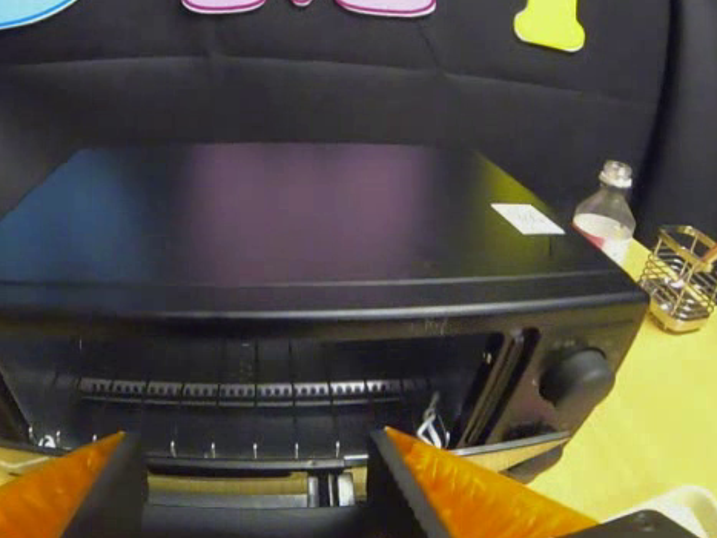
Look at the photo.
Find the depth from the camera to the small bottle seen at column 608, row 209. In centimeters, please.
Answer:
43.2 centimeters.
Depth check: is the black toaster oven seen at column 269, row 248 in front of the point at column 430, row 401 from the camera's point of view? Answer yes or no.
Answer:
Yes.
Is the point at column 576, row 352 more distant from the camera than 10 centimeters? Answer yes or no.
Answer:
Yes.
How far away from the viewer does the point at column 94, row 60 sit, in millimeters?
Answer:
533 millimeters.
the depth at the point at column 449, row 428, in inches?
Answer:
10.9 inches.
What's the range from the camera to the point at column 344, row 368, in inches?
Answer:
13.7 inches.
